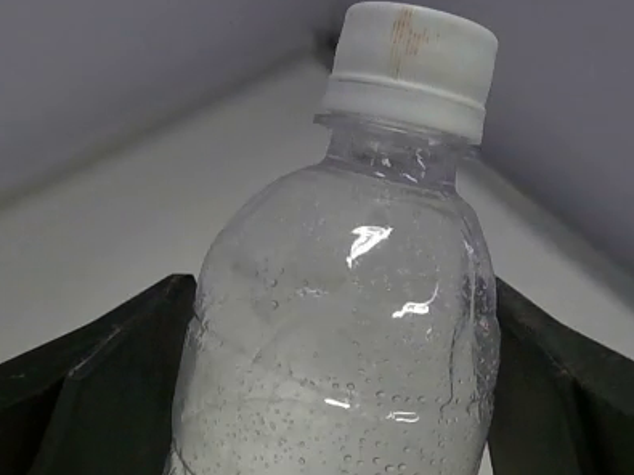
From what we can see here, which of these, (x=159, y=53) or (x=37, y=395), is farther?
(x=159, y=53)

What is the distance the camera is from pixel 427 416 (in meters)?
0.105

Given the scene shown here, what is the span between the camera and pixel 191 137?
0.702m

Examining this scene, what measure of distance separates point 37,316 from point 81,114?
0.205 meters

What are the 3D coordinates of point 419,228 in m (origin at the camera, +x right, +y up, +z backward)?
(0.018, 0.002, -0.108)

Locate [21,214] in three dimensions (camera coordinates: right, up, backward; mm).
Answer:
(-281, 23, -614)

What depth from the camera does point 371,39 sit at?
0.107 m

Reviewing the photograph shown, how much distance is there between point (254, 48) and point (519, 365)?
695 mm

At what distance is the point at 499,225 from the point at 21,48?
0.493 m

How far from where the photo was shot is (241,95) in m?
0.756

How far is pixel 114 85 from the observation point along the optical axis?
0.636 metres

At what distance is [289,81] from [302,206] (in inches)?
27.47

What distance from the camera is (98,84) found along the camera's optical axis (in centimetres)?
62.0

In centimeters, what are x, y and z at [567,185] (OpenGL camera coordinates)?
(26.8, 5.6, -65.5)

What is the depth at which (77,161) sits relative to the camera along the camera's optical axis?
2.158 feet

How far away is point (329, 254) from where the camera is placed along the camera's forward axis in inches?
4.21

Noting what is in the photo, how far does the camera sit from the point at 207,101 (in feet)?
2.417

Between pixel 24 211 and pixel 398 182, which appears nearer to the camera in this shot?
pixel 398 182

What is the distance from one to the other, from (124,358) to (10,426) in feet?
0.105

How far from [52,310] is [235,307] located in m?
0.495

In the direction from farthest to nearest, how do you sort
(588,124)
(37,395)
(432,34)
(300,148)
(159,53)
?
1. (300,148)
2. (159,53)
3. (588,124)
4. (432,34)
5. (37,395)

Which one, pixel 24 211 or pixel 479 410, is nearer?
pixel 479 410

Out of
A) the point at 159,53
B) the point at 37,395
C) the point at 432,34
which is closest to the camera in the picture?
the point at 37,395
